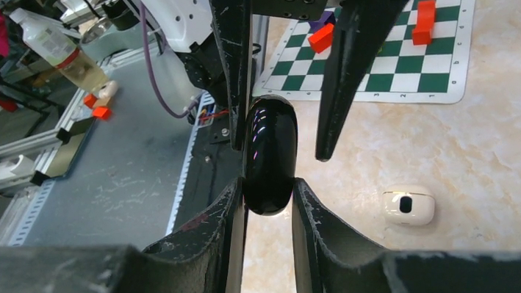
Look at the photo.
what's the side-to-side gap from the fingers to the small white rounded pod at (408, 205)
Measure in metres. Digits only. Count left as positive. -0.140
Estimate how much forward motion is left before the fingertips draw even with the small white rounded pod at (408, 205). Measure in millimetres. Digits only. 83
